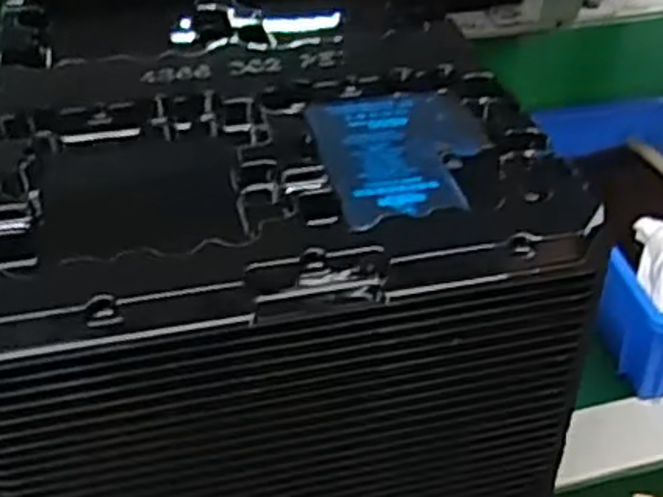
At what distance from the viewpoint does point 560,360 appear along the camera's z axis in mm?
328

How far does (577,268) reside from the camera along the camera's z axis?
0.978ft

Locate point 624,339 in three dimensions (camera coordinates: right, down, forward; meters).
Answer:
(0.153, 0.048, 0.463)

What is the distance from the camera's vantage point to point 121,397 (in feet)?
0.982

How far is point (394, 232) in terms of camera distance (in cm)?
29.2

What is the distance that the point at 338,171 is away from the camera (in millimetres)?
333

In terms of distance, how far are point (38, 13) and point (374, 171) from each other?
0.676ft

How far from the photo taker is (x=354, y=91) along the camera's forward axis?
1.254 feet

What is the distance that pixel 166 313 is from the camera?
27.3 centimetres

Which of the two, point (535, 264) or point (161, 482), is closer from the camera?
point (535, 264)

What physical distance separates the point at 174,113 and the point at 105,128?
28 millimetres

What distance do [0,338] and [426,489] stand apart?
0.186 metres

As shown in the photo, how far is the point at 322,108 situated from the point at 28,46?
137 mm

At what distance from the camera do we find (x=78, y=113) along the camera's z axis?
361 mm

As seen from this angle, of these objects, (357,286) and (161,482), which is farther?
(161,482)

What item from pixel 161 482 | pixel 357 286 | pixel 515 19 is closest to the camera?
pixel 357 286

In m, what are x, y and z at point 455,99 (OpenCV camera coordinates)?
(0.054, -0.064, 0.385)

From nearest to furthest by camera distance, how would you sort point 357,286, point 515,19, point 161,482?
point 357,286
point 161,482
point 515,19

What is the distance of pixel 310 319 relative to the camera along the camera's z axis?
29.1 centimetres

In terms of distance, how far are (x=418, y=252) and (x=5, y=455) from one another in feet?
0.478

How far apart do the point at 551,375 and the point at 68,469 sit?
17.6cm

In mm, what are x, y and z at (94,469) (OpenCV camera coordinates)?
(-81, 76, 313)
